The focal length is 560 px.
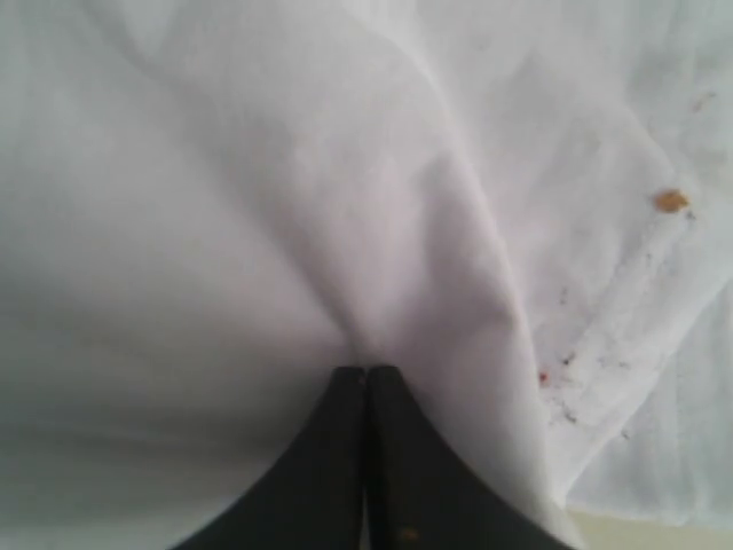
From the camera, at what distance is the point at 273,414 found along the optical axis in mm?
119

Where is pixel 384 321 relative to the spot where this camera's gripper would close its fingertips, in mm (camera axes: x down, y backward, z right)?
(-17, -1, 5)

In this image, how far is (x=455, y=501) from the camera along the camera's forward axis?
71mm

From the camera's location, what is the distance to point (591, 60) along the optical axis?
0.127 m

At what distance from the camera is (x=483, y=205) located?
123 mm

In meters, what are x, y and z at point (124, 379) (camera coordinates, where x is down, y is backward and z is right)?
(0.026, -0.114, -0.048)

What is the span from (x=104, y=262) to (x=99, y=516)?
0.052m

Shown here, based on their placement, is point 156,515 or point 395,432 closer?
point 395,432

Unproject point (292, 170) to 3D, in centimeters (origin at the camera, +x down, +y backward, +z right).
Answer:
(-1.6, -11.4, -1.5)

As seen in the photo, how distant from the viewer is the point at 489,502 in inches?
2.79

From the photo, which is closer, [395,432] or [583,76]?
[395,432]

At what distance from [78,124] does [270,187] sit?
38mm

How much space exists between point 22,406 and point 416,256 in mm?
84

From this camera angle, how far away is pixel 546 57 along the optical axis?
0.125m

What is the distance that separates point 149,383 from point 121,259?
2.6 centimetres

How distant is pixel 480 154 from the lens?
124mm

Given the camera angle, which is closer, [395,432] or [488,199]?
[395,432]

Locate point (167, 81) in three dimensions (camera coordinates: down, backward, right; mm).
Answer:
(-34, -113, -39)

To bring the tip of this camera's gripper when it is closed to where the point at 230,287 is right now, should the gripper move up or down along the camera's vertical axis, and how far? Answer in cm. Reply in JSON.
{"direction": "up", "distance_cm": 2.5}

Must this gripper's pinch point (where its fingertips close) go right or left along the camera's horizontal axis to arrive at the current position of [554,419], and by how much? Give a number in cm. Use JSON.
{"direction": "right", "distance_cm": 4.3}

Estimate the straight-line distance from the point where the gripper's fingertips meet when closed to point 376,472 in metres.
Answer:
0.027

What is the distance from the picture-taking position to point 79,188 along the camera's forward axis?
0.359 ft

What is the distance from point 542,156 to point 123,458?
109 millimetres

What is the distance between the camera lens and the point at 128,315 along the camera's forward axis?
11.2 centimetres
